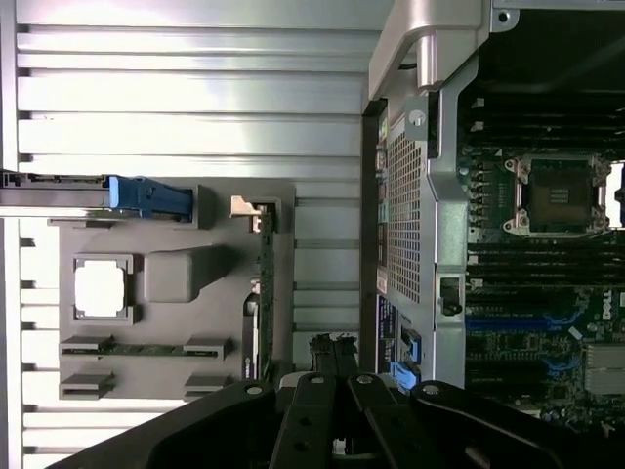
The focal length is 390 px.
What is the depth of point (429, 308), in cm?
20.6
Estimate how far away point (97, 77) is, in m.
0.359
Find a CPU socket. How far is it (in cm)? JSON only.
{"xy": [559, 190], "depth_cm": 34.6}
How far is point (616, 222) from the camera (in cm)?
33.8
